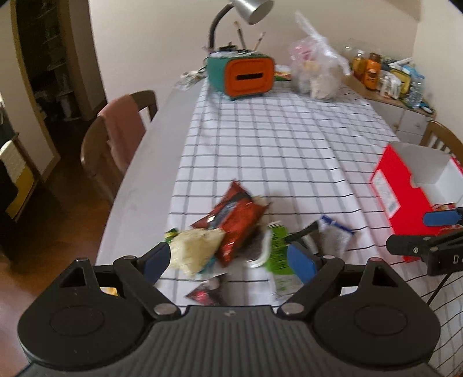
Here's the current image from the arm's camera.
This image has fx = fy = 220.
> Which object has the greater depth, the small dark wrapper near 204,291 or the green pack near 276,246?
The green pack is more distant.
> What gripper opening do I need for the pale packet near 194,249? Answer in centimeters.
Probably around 6.1 centimeters.
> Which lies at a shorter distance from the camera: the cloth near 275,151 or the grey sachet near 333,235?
Closer: the grey sachet
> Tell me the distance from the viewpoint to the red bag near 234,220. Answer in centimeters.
29.4 centimeters from the camera.
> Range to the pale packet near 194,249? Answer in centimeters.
It's about 26.0 centimeters away.
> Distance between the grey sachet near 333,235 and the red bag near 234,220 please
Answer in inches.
It's about 6.2 inches.
